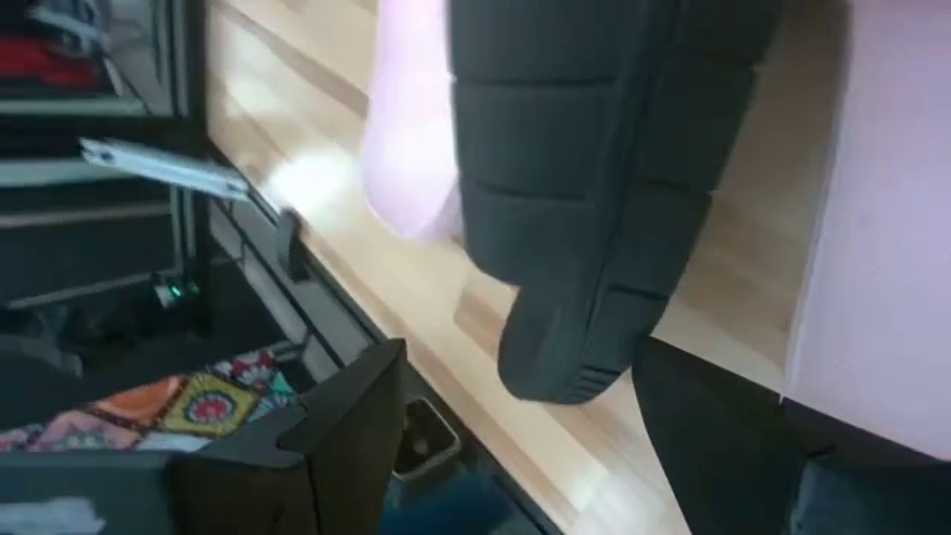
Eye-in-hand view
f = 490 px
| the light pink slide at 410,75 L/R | Left. |
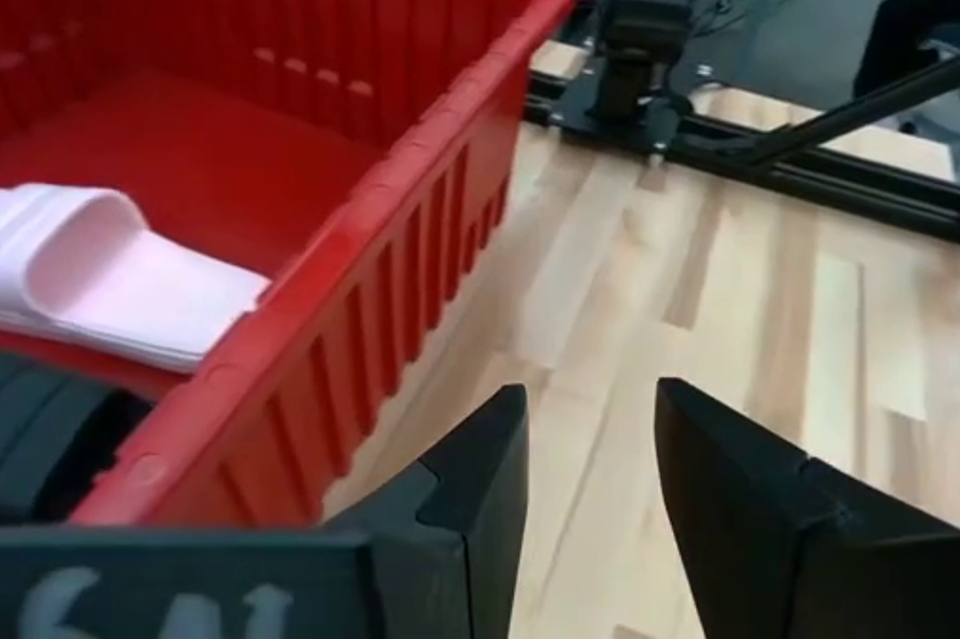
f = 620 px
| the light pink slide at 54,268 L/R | Left. |
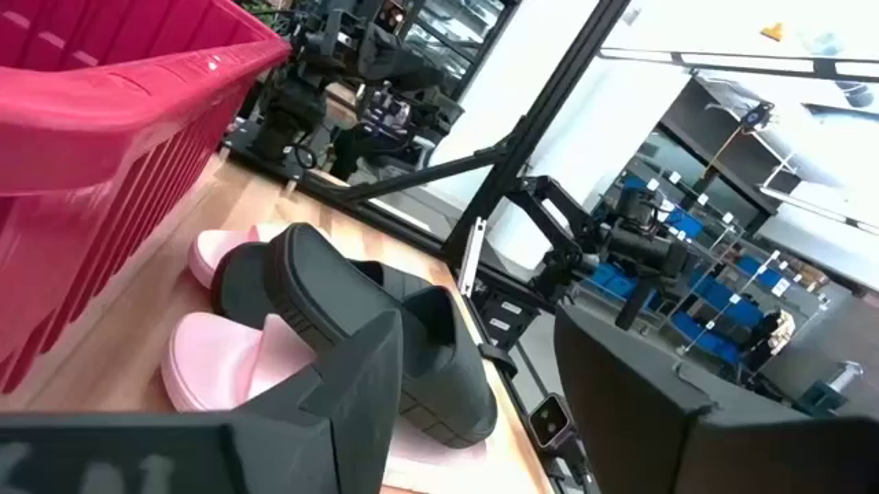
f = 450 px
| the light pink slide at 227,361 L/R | Left. |
